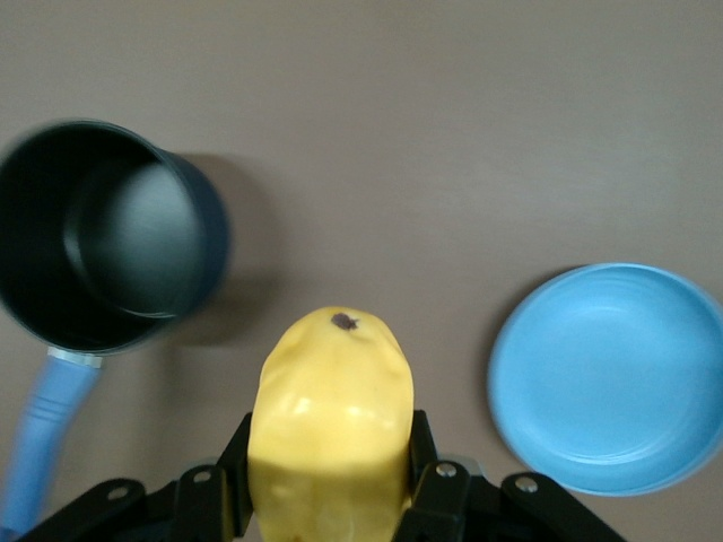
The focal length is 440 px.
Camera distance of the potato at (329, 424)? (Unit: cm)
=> 10.9 centimetres
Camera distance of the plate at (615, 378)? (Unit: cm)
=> 37.0 centimetres
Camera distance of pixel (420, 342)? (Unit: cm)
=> 38.5 centimetres
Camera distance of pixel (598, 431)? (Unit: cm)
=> 37.5 centimetres
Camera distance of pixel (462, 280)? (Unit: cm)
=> 37.7 centimetres
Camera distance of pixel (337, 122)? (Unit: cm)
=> 37.2 centimetres
